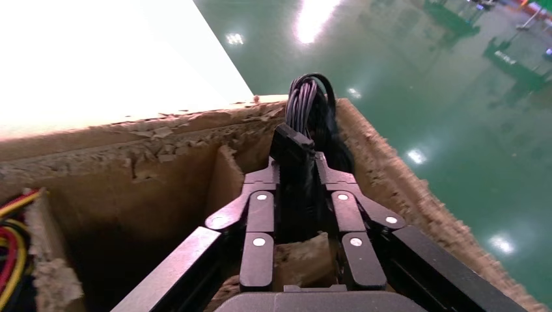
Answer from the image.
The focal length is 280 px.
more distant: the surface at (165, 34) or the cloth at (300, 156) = Can't see any cloth.
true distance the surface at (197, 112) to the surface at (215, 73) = 0.467 meters.
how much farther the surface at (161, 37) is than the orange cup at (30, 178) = Not in frame.
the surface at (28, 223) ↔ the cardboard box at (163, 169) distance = 0.064 meters.
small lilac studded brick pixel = No small lilac studded brick in view.
